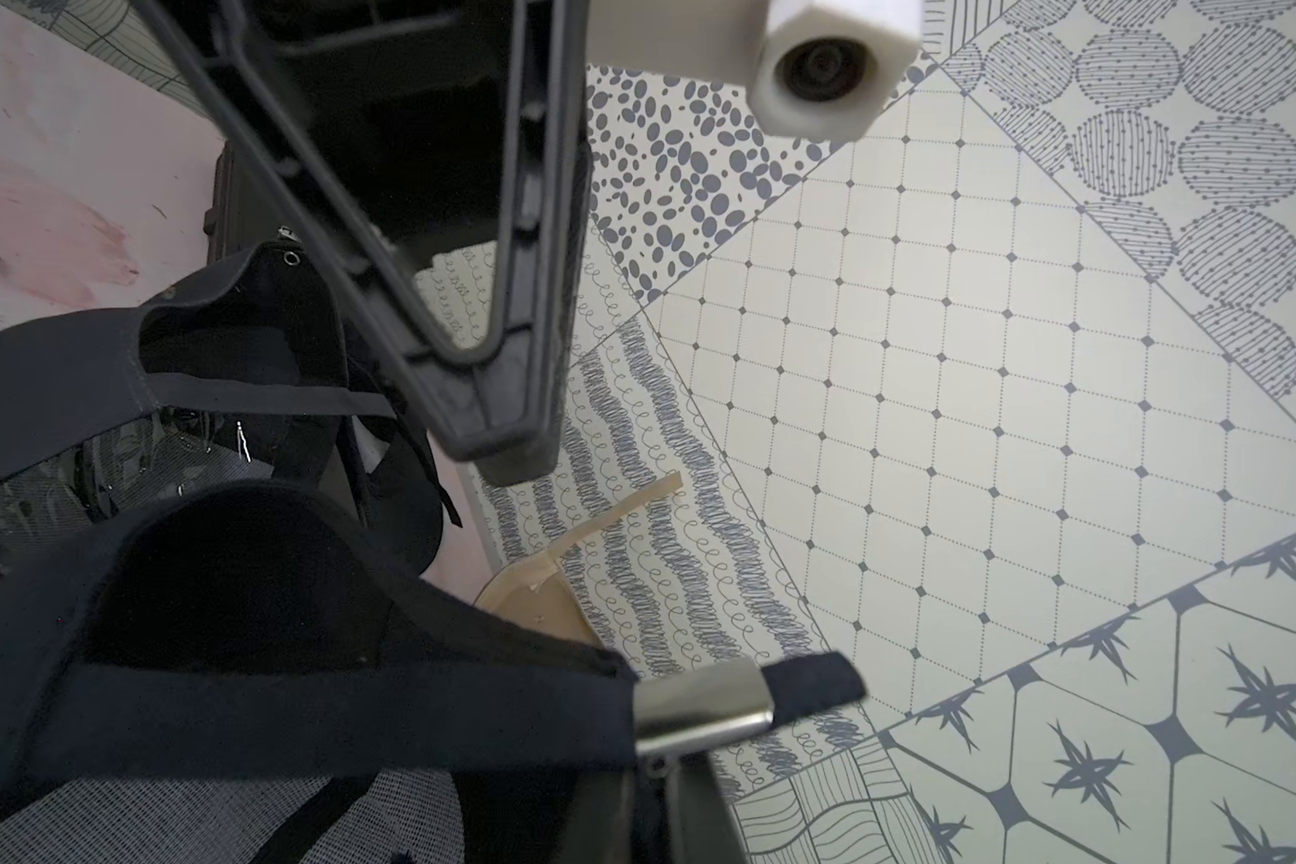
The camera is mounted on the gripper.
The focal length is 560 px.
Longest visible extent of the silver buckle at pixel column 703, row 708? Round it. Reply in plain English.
Measured end to end, the silver buckle at pixel column 703, row 708 is approximately 0.02 m.

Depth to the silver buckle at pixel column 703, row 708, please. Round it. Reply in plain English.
The picture puts the silver buckle at pixel column 703, row 708 at a depth of 0.08 m.

